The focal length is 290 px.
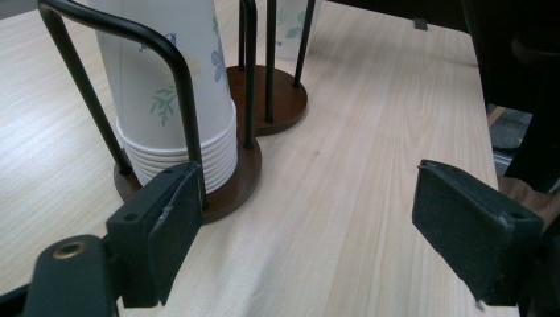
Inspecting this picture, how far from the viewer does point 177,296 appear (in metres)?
0.159

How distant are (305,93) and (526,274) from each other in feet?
0.810

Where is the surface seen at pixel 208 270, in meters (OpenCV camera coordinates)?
(-0.043, 0.066, 0.171)

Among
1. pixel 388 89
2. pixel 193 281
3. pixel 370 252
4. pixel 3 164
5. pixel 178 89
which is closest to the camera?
pixel 178 89

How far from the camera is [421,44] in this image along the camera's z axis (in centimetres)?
42.2

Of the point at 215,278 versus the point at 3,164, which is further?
the point at 3,164

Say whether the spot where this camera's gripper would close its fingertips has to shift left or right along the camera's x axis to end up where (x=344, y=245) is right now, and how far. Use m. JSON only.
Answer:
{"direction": "right", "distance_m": 0.033}

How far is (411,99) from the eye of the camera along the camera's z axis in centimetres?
31.8

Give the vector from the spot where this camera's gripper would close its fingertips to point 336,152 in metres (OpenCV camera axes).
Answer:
(0.039, -0.013, 0.137)

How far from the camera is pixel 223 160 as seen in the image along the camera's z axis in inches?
7.36

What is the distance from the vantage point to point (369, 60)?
375 mm

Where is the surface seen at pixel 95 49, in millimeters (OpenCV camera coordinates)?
(-219, -130, 337)

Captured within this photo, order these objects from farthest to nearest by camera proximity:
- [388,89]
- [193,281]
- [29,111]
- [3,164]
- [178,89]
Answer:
[388,89] → [29,111] → [3,164] → [193,281] → [178,89]

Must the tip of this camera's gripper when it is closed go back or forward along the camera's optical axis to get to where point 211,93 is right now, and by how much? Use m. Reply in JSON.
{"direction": "forward", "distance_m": 0.038}

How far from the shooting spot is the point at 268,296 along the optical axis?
0.536 feet

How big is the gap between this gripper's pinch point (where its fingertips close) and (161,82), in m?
0.080

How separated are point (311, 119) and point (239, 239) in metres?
0.142

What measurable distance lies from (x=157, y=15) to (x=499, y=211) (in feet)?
0.434

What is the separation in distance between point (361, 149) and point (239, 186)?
11.6 cm

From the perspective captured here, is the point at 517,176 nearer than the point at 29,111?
No

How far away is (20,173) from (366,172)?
0.860 ft

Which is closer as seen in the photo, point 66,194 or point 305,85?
point 66,194

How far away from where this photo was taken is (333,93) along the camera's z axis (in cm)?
31.4

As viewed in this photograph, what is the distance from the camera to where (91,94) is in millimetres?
149

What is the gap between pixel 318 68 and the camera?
350mm

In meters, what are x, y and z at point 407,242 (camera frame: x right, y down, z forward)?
(0.087, 0.057, 0.195)
